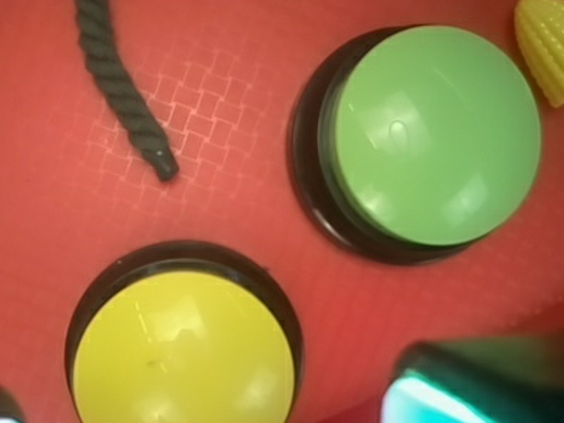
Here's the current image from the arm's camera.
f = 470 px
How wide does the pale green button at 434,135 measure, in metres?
About 0.067 m across.
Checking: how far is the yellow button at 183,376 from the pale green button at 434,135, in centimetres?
Best guess: 10.7 cm.
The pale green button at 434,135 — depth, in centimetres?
Maybe 14.5 cm.
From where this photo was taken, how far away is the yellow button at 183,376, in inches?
Roughly 5.6 in from the viewpoint.
